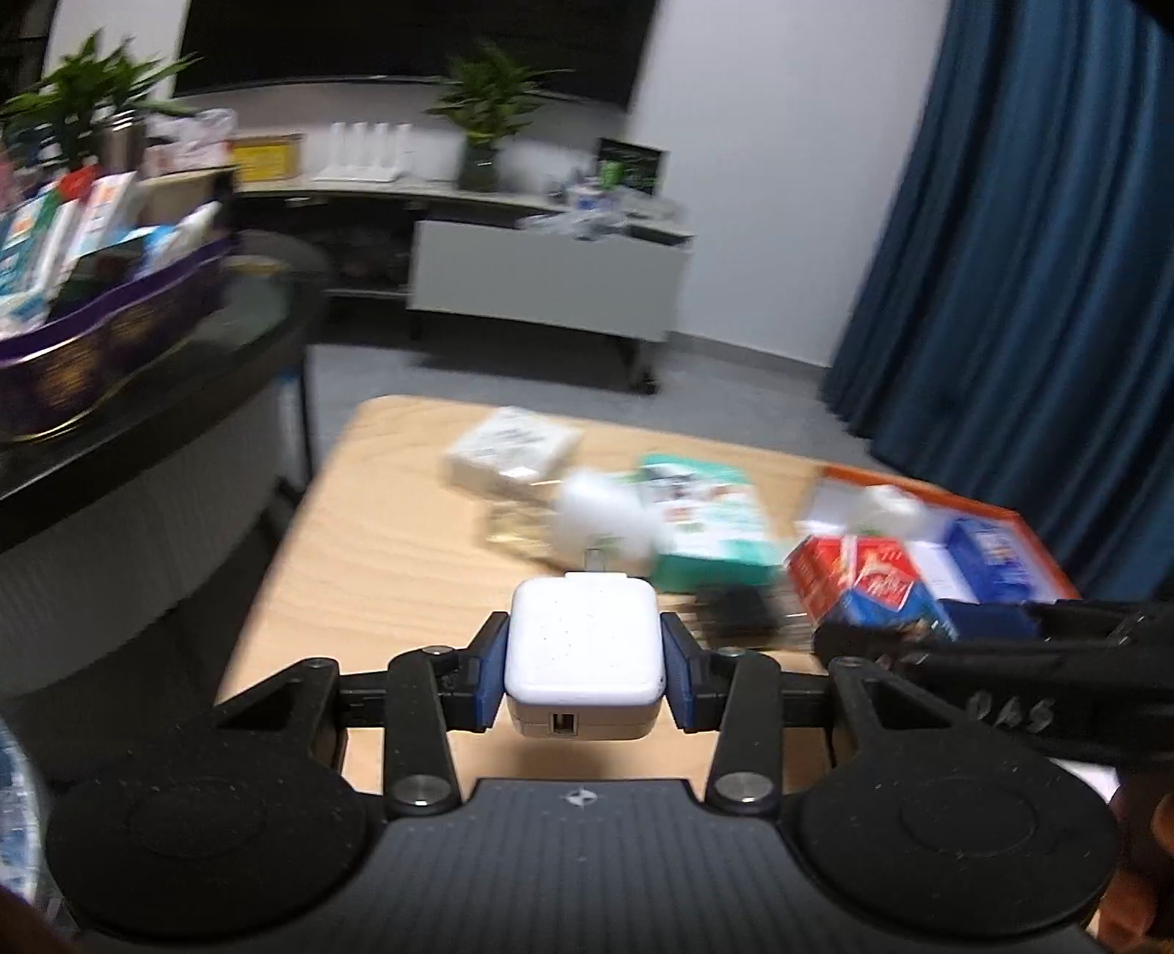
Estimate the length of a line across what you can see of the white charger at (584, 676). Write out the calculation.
Real size: about 4.5 cm
Opposite edges: (584, 572), (584, 740)
Apparent size = 740 - 572 = 168 px
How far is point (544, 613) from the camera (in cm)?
13.9
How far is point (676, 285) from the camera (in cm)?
117.2
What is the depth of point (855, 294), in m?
1.629
